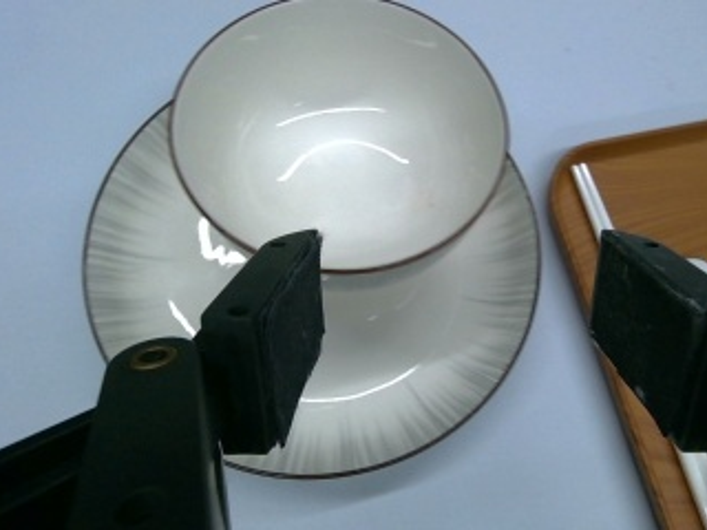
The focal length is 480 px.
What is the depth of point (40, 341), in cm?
19.7
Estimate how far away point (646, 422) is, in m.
0.217
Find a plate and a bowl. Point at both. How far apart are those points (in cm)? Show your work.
Plate: pixel (427, 319), depth ≈ 21.7 cm
Bowl: pixel (283, 93), depth ≈ 20.0 cm
Offset in the image plane ≈ 11.3 cm
Depth offset = 21.7 − 20.0 = 1.7 cm
Distance = √(offset in the image plane² + depth offset²) = √(11.3² + 1.7²) = 11.4 cm
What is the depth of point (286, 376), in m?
0.079
